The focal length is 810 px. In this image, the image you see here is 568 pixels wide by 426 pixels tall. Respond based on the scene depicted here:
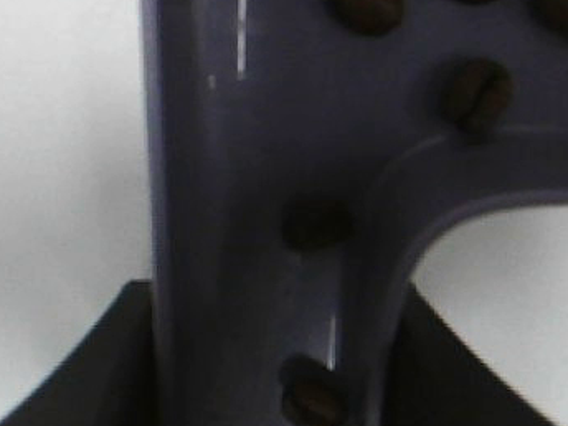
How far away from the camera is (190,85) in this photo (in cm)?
12.3

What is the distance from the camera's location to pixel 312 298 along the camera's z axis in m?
0.135

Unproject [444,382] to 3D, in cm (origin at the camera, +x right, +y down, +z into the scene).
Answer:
(1.7, 1.8, 9.1)

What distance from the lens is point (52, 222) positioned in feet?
0.417

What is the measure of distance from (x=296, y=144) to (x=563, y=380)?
0.058 meters

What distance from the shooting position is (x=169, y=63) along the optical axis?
12.2 cm

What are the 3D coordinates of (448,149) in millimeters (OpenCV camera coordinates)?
(26, -10, 127)

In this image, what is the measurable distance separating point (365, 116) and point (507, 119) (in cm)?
2.2

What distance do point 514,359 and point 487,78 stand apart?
0.046 meters

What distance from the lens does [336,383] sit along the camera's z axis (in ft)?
0.453

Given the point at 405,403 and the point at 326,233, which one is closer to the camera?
the point at 405,403

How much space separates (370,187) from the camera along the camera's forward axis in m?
0.129

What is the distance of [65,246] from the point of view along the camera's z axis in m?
0.129

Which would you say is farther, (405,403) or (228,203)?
(228,203)

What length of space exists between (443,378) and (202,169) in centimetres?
5.3

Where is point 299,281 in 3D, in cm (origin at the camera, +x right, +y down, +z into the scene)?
(0.3, 1.1, 13.4)

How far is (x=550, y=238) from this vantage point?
128mm

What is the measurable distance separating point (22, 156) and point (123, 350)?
4.2 centimetres

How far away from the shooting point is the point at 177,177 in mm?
128

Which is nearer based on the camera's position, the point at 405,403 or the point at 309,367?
the point at 405,403
